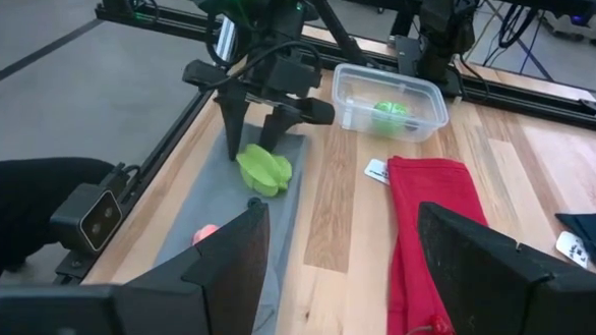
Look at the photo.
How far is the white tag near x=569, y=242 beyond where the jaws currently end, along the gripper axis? around 250 millimetres
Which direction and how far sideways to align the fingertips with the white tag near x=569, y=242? right by 310 millimetres
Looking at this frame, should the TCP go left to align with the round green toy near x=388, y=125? no
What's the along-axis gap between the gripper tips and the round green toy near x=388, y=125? around 372 millimetres
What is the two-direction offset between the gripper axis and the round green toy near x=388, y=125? right by 98 millimetres / down by 70 millimetres
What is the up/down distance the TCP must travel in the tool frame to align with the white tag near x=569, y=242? down by 188 millimetres
